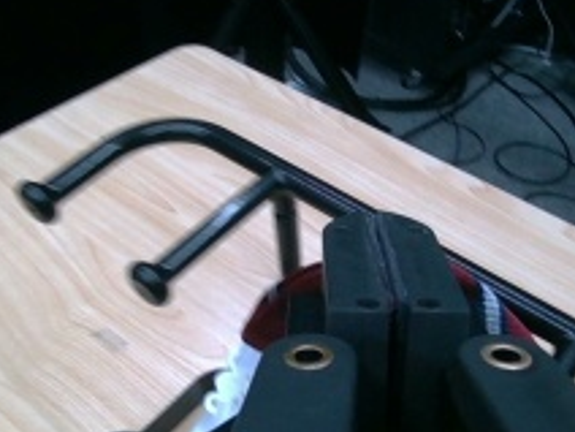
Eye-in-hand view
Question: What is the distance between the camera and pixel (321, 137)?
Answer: That's 0.494 meters.

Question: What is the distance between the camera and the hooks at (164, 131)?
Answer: That's 0.186 meters.

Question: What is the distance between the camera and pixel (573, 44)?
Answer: That's 1.595 meters.

